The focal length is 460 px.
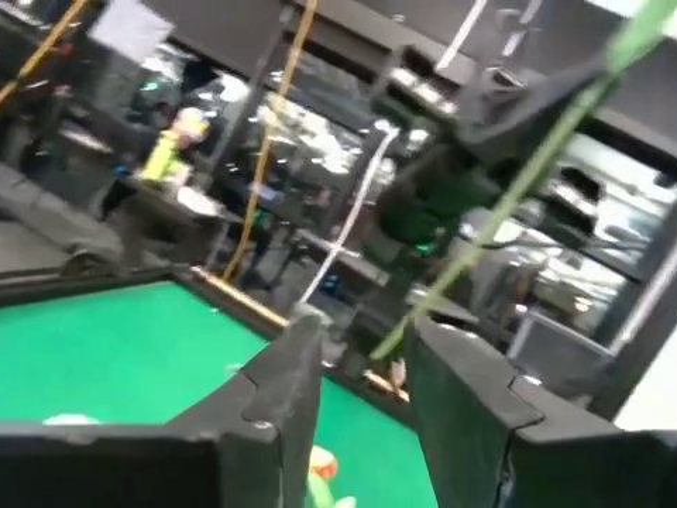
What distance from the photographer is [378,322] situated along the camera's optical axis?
0.754m

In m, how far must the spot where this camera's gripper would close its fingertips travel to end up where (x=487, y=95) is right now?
0.236

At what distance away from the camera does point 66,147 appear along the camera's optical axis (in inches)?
83.53

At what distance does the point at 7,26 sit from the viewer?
2.161 m

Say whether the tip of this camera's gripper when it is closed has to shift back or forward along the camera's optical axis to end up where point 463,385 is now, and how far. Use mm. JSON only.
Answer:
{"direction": "back", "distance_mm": 38}

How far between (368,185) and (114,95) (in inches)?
118.96

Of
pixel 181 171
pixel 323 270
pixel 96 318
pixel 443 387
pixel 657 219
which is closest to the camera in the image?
pixel 443 387

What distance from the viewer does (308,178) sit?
12.240 feet

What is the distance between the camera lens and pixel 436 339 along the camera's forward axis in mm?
91

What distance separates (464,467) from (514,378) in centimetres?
1.6

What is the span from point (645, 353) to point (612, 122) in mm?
3070

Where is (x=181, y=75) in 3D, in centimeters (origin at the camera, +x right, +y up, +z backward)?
(-126.6, 143.3, -361.8)

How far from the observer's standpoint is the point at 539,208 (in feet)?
1.070

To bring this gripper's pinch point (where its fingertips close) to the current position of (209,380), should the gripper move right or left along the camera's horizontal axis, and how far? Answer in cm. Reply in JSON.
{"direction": "left", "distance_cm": 16.4}

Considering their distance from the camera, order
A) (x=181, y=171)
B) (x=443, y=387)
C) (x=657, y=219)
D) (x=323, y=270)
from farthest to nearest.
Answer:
(x=657, y=219) > (x=181, y=171) > (x=323, y=270) > (x=443, y=387)

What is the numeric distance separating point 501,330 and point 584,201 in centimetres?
354.0

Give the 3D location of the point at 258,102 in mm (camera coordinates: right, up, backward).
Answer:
(-634, 1198, -3598)

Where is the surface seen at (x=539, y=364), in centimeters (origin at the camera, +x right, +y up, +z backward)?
(96.6, -53.5, -223.8)

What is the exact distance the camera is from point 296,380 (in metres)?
0.075

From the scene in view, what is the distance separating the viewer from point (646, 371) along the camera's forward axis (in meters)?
0.716

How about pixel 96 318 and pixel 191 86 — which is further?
pixel 191 86

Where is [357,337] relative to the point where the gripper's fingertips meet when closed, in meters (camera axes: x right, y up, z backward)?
(0.026, -0.121, -0.662)

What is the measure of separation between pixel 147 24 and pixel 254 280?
6.668ft

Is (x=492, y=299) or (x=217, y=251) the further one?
(x=492, y=299)

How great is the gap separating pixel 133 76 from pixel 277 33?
1220mm

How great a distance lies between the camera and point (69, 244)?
9.801ft

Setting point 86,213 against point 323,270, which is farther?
point 86,213
